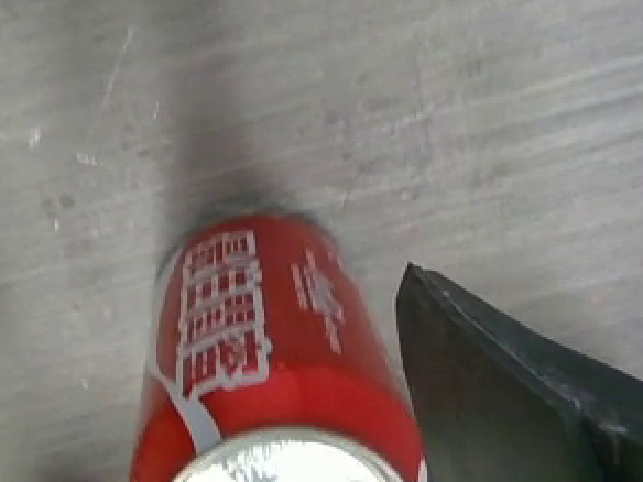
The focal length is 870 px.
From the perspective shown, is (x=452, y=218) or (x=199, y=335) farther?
(x=452, y=218)

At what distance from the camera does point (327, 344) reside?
7.78 inches

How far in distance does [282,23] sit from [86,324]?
116 millimetres

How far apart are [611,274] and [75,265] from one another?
17.1 centimetres

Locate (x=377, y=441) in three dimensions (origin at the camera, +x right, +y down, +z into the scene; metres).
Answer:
(0.010, 0.039, 0.176)

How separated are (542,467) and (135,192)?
19.2 centimetres

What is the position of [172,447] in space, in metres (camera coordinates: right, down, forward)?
(-0.030, 0.041, 0.174)

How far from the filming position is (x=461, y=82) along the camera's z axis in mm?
263

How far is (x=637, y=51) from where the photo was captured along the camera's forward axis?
0.266 m

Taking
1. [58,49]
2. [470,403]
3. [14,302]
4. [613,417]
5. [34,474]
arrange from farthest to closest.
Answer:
1. [34,474]
2. [14,302]
3. [58,49]
4. [470,403]
5. [613,417]

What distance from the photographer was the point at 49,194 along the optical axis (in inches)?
10.26

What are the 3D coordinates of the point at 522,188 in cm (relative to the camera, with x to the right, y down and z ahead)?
(6.1, -1.7, 27.8)

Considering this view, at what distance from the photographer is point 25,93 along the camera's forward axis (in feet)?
0.814

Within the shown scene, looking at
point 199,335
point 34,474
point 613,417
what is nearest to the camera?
point 613,417

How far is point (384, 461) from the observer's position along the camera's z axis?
0.566ft

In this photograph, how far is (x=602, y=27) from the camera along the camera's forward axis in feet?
0.858

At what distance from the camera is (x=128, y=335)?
0.281 metres

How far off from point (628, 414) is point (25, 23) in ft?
0.678

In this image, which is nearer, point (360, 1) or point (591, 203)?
point (360, 1)

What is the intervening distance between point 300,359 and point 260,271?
4.9cm

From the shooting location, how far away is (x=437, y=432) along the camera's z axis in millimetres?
132

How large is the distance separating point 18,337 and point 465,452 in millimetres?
198

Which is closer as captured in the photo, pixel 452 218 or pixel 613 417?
pixel 613 417
